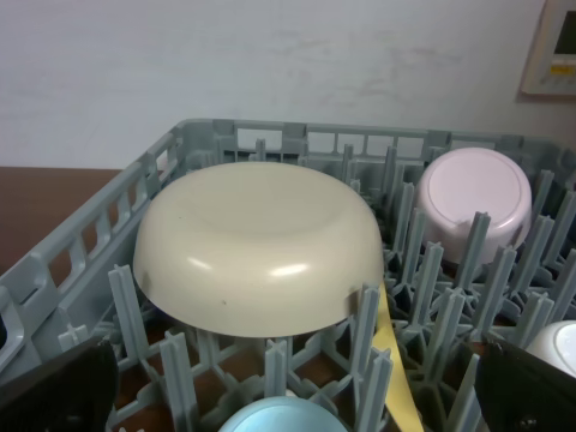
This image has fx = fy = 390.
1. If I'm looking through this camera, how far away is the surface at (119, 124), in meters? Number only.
0.599
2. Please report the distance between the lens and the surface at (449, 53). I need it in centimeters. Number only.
54.3
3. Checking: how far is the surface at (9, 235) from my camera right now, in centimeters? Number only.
45.9
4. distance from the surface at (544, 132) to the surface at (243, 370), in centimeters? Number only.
59.1
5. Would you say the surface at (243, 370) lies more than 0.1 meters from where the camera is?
Yes
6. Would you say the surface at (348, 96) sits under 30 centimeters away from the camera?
No
